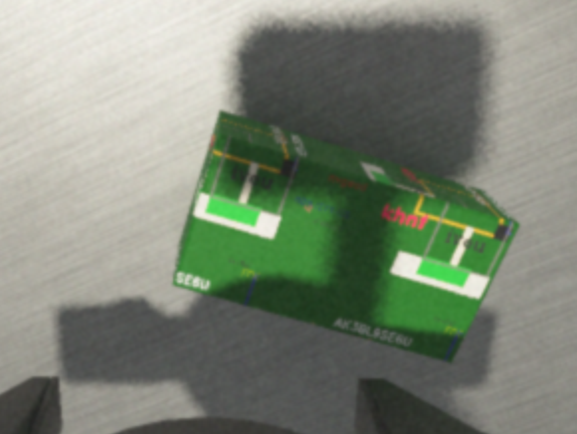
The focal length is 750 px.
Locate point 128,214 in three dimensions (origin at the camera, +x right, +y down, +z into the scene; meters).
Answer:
(-0.047, -0.001, 0.216)

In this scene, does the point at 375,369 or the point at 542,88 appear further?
the point at 375,369

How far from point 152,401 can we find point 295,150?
100 millimetres

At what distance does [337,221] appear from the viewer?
7.50 inches

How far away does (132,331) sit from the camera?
22.9 cm

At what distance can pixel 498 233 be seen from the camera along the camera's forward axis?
19.5 cm

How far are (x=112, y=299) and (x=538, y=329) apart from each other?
0.131 m

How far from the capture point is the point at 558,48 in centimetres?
21.2

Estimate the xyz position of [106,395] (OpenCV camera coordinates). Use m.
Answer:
(-0.059, 0.057, 0.236)

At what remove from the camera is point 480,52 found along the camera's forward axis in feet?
0.689

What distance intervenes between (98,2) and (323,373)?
12.9 cm

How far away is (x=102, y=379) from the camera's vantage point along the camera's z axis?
23.4 cm

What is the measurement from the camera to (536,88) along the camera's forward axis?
21.5 cm

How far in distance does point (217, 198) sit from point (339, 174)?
3.0 cm

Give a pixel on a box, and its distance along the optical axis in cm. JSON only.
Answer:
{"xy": [341, 239], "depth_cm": 19.2}

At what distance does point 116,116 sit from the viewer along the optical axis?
20.7 cm
